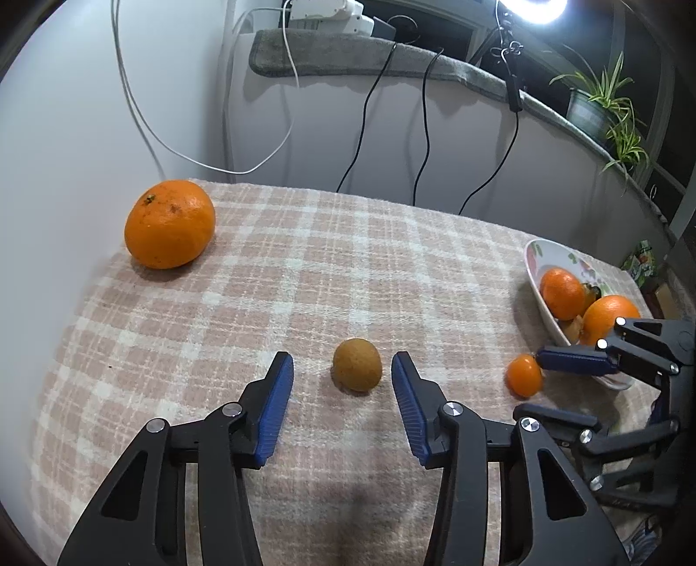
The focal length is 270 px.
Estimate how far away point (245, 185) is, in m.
0.257
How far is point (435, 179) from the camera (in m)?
0.425
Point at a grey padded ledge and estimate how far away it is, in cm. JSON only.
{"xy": [334, 59], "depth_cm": 27.6}
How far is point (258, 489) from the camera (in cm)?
8.8
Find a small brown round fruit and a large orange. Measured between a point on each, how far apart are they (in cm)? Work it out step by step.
Small brown round fruit: pixel (356, 358), depth ≈ 12.5 cm
Large orange: pixel (170, 224), depth ≈ 14.0 cm
Gap across the image ≈ 13.7 cm
Depth gap = 14.0 - 12.5 = 1.5 cm
Straight-line distance = √(gap across the image² + depth gap²) = √(13.7² + 1.5²) = 13.8 cm
